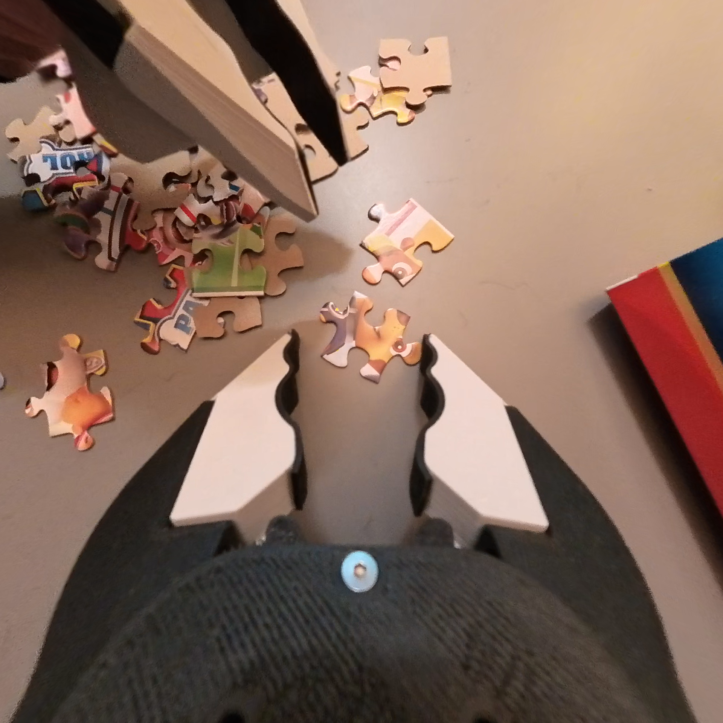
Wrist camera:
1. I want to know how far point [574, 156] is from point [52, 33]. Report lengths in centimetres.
22.0 cm.
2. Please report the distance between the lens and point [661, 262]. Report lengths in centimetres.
15.8 cm.
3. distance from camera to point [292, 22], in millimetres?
98 mm.
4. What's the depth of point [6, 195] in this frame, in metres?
0.170 m.
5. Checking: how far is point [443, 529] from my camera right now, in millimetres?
59 mm.
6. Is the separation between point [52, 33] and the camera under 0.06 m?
Nope.
